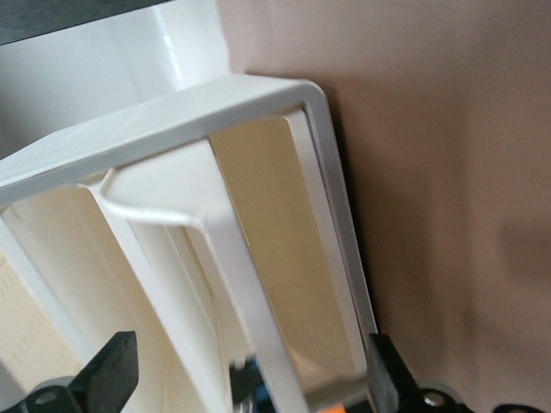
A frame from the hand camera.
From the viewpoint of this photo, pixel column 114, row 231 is 10.0 in away.
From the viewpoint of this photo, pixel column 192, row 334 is 11.9 in away.
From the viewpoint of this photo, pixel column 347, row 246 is 11.5 in away.
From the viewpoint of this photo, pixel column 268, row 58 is 15.6 in away.
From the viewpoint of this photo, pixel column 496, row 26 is 4.4 in away.
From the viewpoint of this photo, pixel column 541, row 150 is 4.4 in away.
